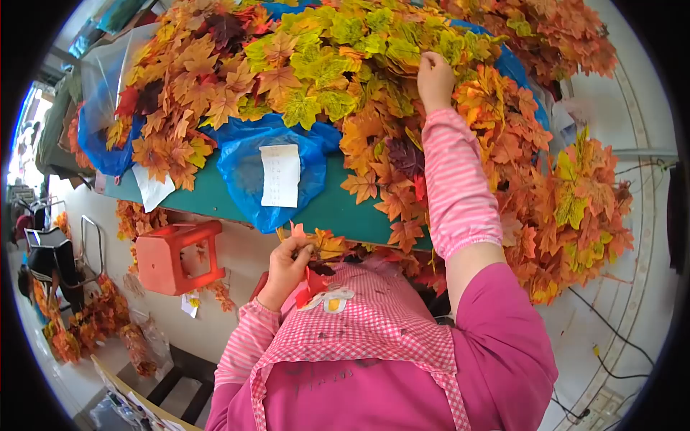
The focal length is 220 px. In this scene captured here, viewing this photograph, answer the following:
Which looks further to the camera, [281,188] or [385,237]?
[385,237]

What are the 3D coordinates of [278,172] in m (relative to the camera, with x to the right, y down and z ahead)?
(-0.152, -0.098, 0.471)

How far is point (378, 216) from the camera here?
1.730ft

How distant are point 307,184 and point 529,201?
556mm

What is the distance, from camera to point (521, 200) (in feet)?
1.17

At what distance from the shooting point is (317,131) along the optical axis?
448 millimetres

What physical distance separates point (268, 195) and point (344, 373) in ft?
1.32

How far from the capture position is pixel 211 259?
105.5cm

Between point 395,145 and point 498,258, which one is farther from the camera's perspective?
point 395,145

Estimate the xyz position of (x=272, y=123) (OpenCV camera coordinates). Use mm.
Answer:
(-163, -205, 434)

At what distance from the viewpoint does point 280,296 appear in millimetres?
357

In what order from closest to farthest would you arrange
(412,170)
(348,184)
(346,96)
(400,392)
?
(400,392)
(346,96)
(412,170)
(348,184)

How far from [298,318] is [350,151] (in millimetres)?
349

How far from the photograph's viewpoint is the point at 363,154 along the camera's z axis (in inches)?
18.92

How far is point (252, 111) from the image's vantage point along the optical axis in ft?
1.40

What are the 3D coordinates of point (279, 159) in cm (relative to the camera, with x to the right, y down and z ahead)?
(-14.7, -12.6, 45.8)

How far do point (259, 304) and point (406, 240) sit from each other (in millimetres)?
363

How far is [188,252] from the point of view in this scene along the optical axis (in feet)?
3.92

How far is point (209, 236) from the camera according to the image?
3.330 feet

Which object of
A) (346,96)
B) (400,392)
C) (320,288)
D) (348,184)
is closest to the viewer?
(400,392)

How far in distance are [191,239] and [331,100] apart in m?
0.91

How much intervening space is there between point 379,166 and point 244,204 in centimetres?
32.7
